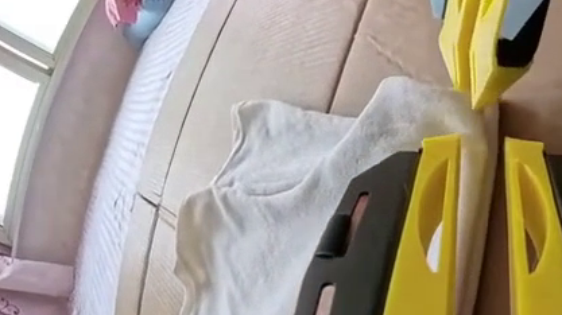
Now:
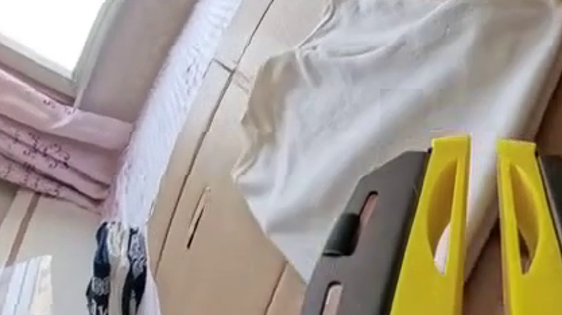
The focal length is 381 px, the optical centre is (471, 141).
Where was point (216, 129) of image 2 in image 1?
[154, 272]
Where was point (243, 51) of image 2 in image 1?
[164, 182]
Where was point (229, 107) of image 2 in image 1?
[161, 246]
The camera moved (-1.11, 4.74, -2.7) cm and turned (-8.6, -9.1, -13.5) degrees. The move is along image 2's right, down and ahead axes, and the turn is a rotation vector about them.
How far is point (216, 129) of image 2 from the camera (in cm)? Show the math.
Match in image 1: (154, 272)
Lens distortion: too large to triangulate
Depth ≈ 67.9 cm
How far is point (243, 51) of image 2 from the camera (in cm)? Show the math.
Match in image 1: (164, 182)
Lens distortion: too large to triangulate
Depth ≈ 75.0 cm
